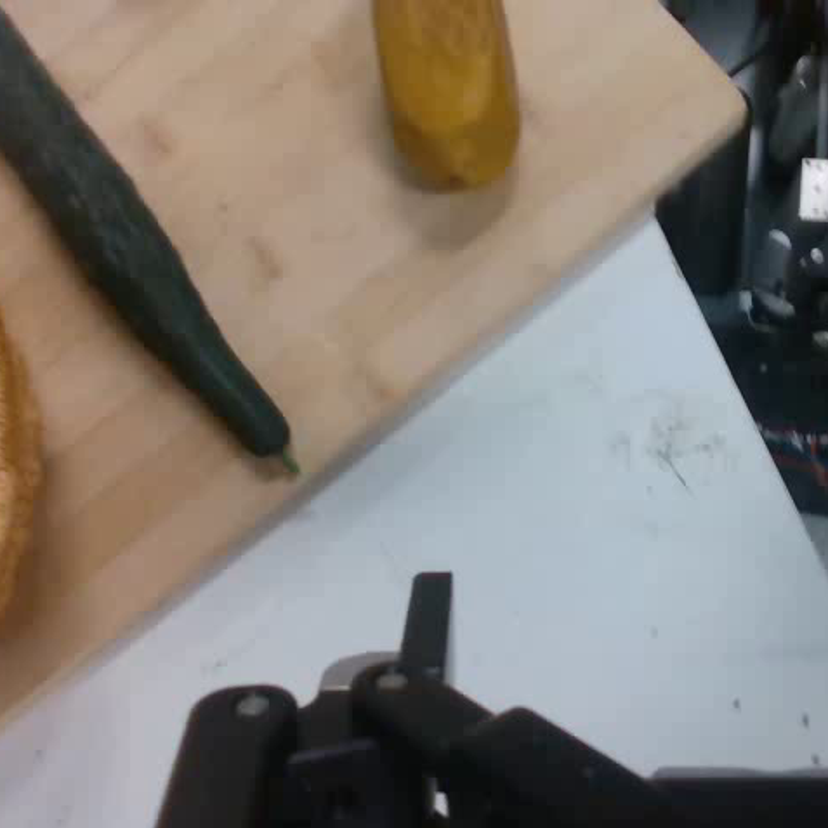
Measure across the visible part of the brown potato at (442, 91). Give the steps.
Actual span: about 4.7 cm
Edges: (386, 99), (513, 83)
Apparent span = sqrt((513 - 386)^2 + (99 - 83)^2) = 128 px
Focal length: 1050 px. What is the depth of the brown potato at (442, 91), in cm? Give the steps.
Depth = focal length * actual span / apparent span = 1050 * 4.7 / 128 = 38.6 cm
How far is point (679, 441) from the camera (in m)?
0.42
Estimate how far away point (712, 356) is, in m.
0.42
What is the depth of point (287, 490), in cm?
41.5
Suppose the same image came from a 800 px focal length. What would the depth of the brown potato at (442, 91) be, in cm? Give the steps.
Depth = focal length * actual span / apparent span = 800 * 4.7 / 128 = 29.4 cm
